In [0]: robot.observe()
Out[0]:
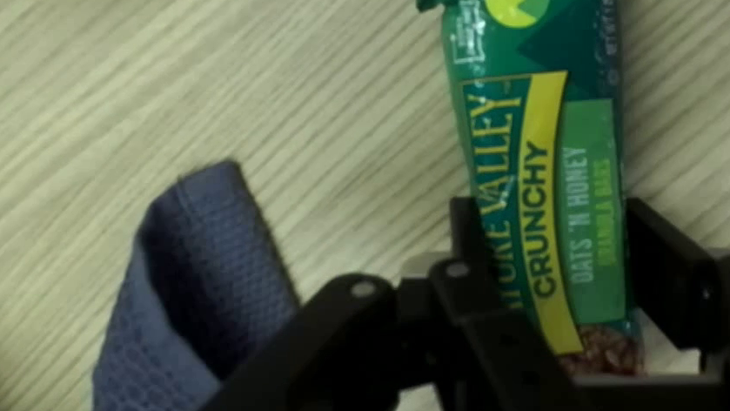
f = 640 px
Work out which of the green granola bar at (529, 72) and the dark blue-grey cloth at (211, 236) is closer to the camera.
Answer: The green granola bar
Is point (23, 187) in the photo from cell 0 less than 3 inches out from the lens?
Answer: No
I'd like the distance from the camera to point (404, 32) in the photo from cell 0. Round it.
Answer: ~7 inches
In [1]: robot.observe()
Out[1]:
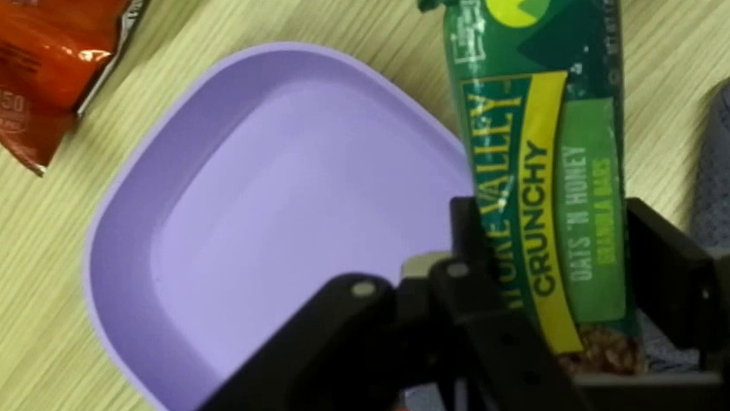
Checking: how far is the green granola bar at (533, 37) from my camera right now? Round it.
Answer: ~5 inches
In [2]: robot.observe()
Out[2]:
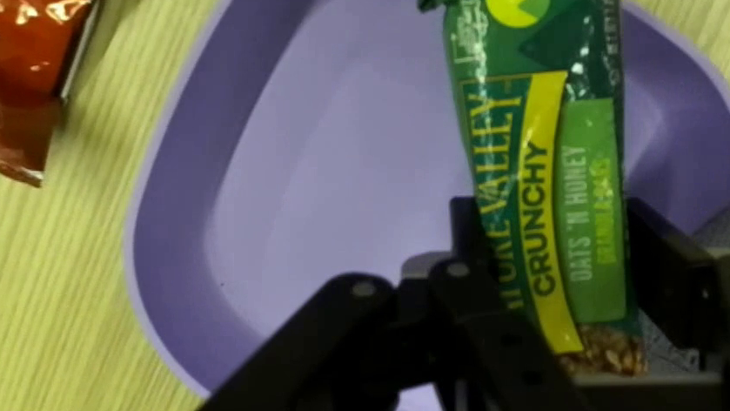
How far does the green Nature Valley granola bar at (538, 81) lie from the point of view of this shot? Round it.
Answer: ~5 inches
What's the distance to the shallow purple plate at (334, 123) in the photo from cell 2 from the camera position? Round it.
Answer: ~9 inches
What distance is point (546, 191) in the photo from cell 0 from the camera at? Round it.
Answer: ~5 inches
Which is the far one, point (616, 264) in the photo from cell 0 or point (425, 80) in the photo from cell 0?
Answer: Point (425, 80) in the photo from cell 0
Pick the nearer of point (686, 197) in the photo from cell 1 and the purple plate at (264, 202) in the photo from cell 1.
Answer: Point (686, 197) in the photo from cell 1
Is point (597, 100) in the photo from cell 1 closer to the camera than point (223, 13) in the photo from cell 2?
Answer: Yes
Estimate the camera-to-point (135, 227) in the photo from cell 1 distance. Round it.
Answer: ~12 inches
